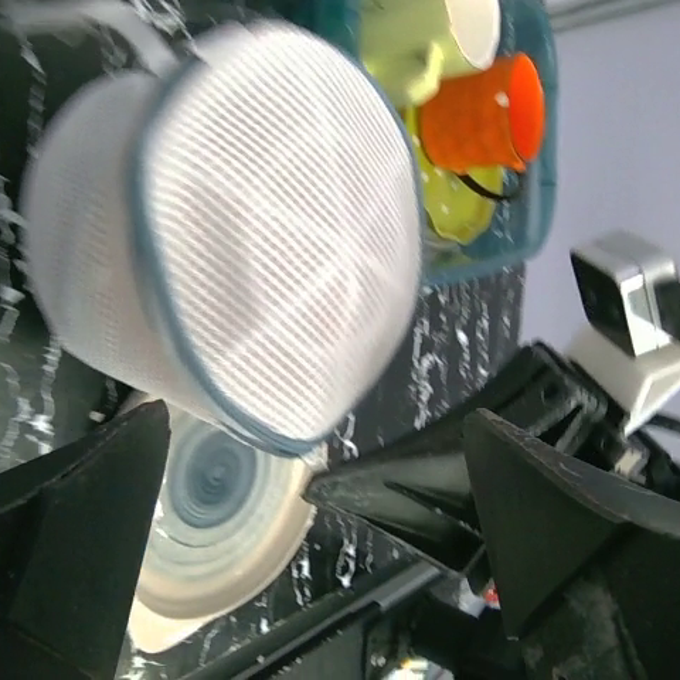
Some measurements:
Is the orange cup located at column 483, row 119 on the gripper's right or left side?
Answer: Right.
Along the approach vector, what's the offset from the TCP to the orange cup located at column 483, row 119? Roughly is fine.
Answer: 35 cm.
